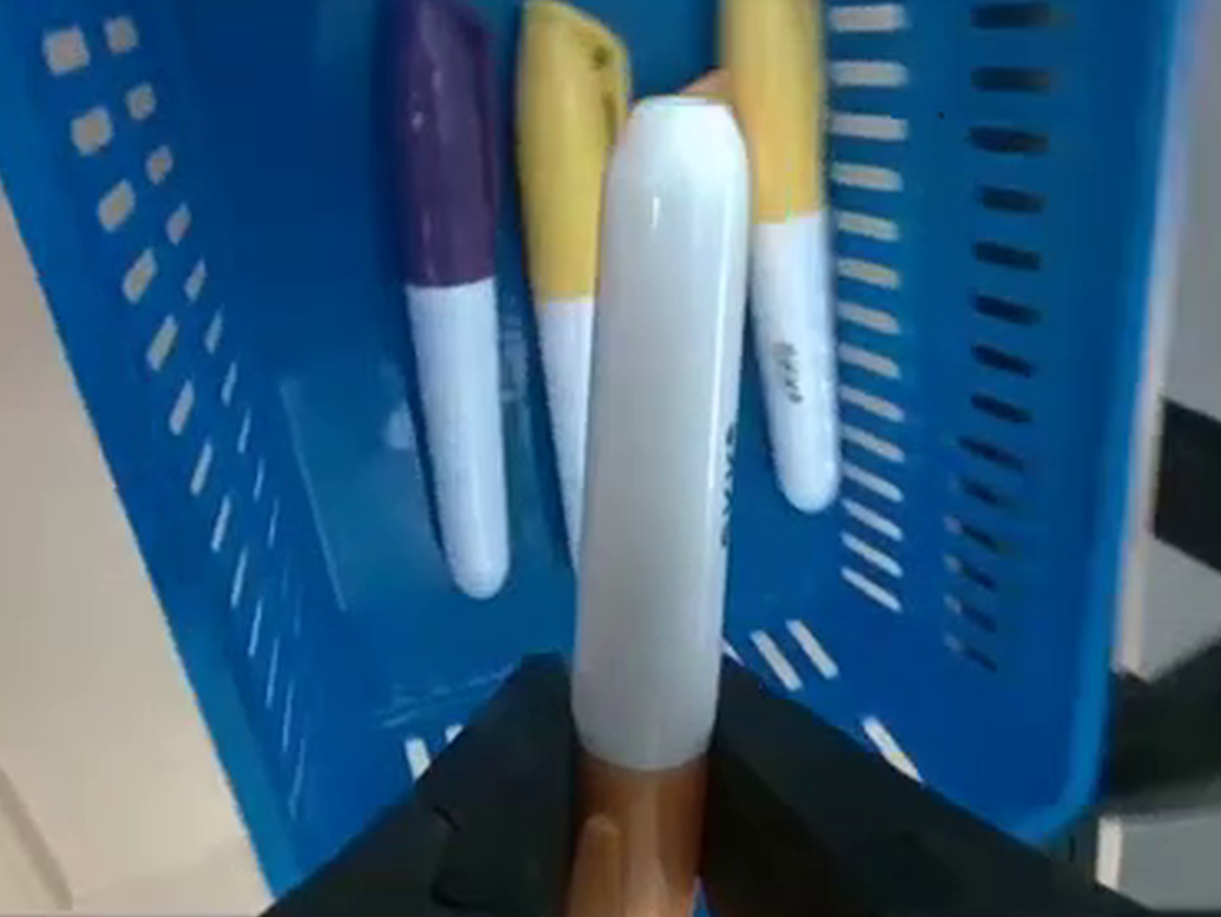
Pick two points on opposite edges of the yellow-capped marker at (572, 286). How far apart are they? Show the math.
Real size ≈ 8.1 cm
Endpoints: (572, 8), (572, 552)
Size in the image = 552 - 8 = 544 px
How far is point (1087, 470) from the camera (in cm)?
12.9
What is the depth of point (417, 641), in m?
0.179
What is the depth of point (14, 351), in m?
0.142
